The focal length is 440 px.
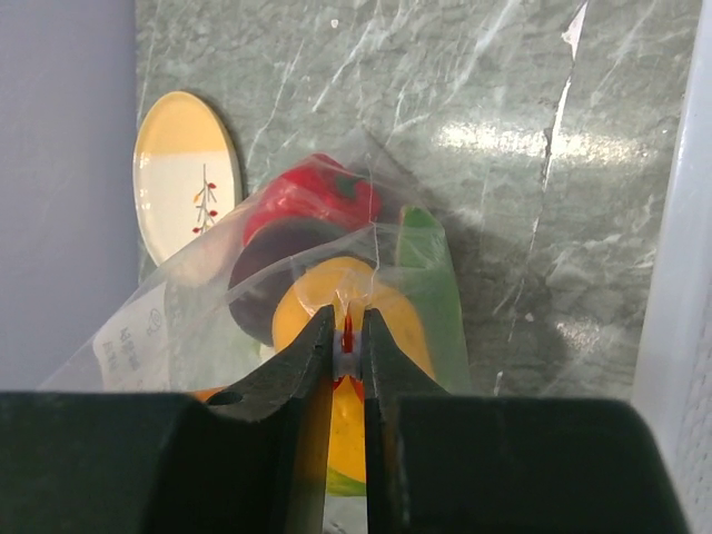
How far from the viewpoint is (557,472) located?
30 millimetres

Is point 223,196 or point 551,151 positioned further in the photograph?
point 223,196

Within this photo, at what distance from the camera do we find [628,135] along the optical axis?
0.223 meters

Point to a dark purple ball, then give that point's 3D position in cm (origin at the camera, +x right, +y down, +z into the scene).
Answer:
(273,267), at (-4.9, 0.1, 23.4)

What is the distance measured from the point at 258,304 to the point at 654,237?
20.6cm

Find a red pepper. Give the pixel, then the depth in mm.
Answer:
(306, 195), 267 mm

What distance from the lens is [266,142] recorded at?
15.60 inches

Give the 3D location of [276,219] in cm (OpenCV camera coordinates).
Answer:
(-5.3, -2.7, 26.1)

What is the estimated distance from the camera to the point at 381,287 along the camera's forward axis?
181mm

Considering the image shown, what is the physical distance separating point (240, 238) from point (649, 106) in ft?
0.757

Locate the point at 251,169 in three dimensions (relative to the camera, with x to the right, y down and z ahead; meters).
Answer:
(-0.107, -0.090, 0.414)

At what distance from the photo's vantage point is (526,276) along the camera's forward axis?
26.5cm

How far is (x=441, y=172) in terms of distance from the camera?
292 mm

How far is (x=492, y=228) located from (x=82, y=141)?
1.683ft

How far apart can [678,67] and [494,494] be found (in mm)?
252

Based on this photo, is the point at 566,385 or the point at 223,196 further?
the point at 223,196

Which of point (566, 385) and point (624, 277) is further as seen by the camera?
point (566, 385)

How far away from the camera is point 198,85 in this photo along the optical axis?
1.477 ft

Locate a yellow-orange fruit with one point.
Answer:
(349,423)

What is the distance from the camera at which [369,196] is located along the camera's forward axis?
28.4cm
